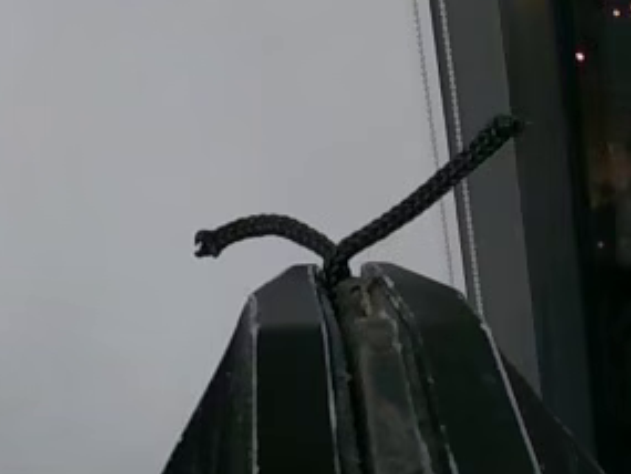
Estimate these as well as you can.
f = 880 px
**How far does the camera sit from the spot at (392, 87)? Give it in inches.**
It's about 25.8 inches away.

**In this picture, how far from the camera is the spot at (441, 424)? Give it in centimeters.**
That's 6.7 centimeters.

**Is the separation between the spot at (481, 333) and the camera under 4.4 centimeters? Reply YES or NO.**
NO

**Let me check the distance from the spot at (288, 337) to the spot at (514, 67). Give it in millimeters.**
They're about 634 millimeters apart.

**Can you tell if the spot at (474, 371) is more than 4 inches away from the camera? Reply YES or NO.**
NO

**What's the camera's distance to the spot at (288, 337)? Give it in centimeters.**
Around 7.6 centimeters.

